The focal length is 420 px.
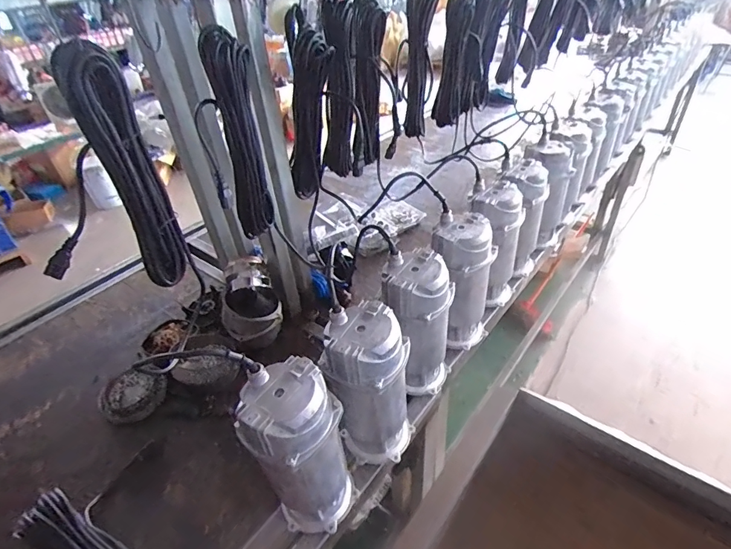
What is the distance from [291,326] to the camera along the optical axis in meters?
1.154

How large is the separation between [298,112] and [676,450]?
178.2cm

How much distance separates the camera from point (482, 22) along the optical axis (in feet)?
4.079

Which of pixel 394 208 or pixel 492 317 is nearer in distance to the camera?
pixel 492 317

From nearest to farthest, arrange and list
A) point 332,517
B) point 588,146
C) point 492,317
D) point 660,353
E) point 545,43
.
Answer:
1. point 332,517
2. point 492,317
3. point 588,146
4. point 545,43
5. point 660,353

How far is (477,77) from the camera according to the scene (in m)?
1.337

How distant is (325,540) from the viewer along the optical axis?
27.37 inches

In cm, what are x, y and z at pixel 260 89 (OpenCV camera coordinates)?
(-20.0, -35.2, 79.1)

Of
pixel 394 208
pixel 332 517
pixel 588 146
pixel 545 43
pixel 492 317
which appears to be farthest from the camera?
pixel 545 43

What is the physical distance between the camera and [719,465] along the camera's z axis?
1.501m

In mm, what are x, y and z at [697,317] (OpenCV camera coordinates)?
(1759, 226, 2209)

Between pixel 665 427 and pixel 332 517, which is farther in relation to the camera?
pixel 665 427

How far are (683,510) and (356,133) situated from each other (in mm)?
1027

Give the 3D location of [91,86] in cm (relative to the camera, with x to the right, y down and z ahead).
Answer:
(-34.4, -23.5, 52.3)

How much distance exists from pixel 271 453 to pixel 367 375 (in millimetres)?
167

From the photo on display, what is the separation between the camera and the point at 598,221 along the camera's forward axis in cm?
244.8

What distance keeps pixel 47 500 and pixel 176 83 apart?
2.778ft

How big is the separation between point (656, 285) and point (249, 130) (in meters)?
2.539

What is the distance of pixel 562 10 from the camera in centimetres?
171.2

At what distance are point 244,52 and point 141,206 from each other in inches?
11.57

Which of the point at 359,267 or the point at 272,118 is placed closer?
the point at 272,118

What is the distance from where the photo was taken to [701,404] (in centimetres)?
172.8

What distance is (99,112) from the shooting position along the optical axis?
55.2 cm
